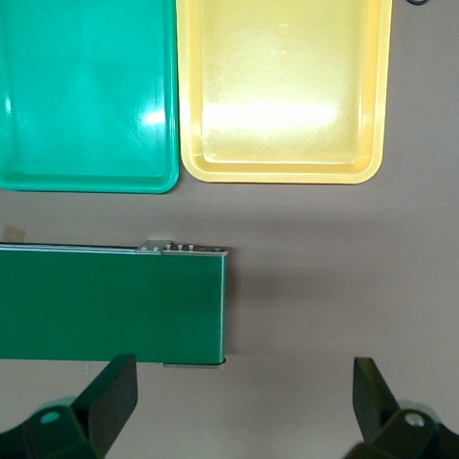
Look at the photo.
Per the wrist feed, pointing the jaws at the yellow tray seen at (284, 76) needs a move up.
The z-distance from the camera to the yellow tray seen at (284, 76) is 19 inches.
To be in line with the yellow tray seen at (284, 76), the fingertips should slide 1 inch right.
